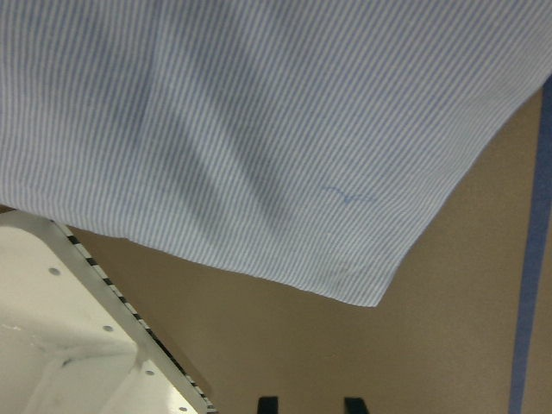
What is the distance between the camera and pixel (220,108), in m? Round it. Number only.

0.19

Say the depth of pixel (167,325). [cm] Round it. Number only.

31

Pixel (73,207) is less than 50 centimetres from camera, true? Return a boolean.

true

